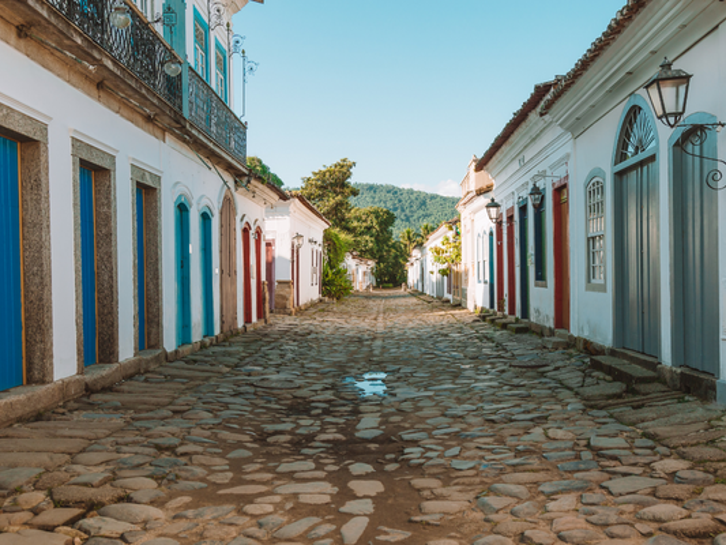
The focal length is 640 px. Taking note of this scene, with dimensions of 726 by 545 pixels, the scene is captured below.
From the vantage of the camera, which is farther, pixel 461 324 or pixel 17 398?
pixel 461 324

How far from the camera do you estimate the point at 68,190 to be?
6.62 m

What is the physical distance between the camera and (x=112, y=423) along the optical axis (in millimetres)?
5548

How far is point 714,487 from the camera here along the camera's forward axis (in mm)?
3554

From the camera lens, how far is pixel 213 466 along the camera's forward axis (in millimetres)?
4494

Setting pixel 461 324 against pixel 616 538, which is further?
pixel 461 324

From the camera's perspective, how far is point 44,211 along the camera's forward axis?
6.05m

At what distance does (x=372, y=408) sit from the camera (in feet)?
21.5

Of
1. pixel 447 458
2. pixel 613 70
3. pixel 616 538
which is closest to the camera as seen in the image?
pixel 616 538

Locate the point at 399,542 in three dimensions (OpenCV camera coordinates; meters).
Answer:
(0.18, 1.32, 3.13)

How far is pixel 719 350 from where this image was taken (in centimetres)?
542

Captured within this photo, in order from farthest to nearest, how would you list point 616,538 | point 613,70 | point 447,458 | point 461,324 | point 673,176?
1. point 461,324
2. point 613,70
3. point 673,176
4. point 447,458
5. point 616,538

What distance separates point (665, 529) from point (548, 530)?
1.81 feet

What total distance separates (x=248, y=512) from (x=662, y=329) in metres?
4.80

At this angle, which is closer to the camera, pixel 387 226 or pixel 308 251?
pixel 308 251

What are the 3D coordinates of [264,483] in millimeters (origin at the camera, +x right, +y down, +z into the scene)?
(-628, 1349, 4128)

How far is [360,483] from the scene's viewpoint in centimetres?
412

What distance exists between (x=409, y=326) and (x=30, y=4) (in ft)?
40.0

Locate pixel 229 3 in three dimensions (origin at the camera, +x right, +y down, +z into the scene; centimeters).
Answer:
(-272, -549, 1316)

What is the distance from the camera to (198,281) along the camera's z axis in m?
11.4

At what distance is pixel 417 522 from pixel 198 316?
859 centimetres

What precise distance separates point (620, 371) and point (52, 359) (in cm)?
576

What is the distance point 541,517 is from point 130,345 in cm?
623
